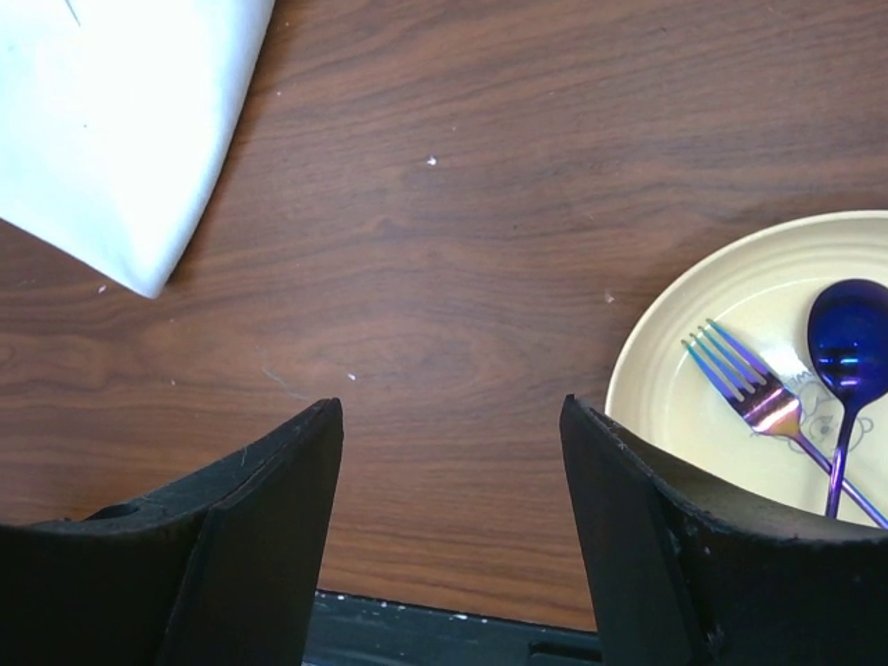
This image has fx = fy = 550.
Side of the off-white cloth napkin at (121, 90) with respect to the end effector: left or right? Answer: left
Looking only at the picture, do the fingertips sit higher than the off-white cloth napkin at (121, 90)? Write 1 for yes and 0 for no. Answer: 0
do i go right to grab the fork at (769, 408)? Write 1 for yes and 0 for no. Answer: 1
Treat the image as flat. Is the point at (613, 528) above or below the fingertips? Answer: below
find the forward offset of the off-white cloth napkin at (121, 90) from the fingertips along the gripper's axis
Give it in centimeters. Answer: 27 cm
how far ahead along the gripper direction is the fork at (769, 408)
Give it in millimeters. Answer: 53 mm
